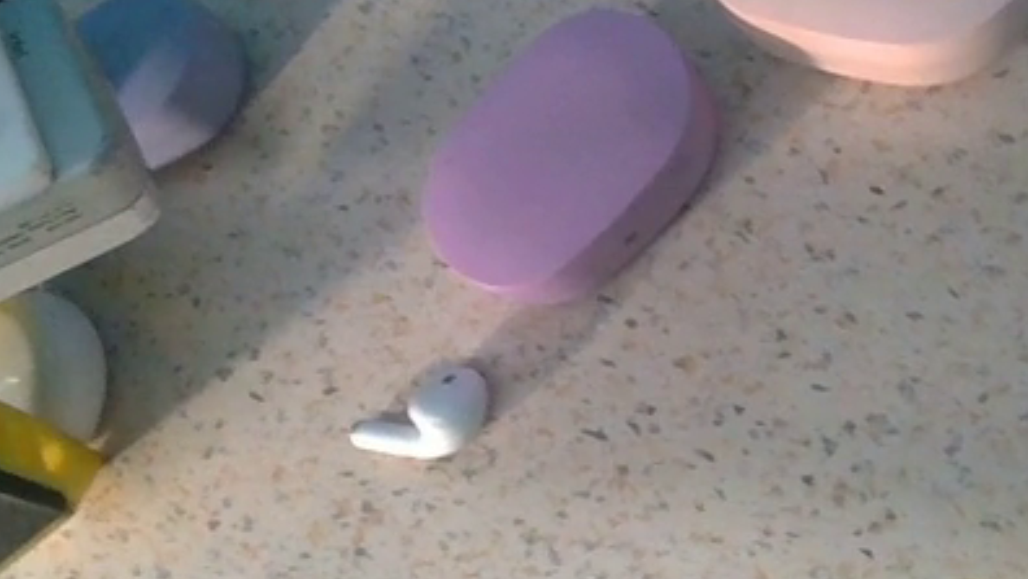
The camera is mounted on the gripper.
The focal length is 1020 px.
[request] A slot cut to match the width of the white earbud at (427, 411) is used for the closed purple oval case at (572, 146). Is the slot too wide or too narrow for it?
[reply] too narrow
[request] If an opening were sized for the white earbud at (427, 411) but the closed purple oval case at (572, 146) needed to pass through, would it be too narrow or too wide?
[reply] too narrow
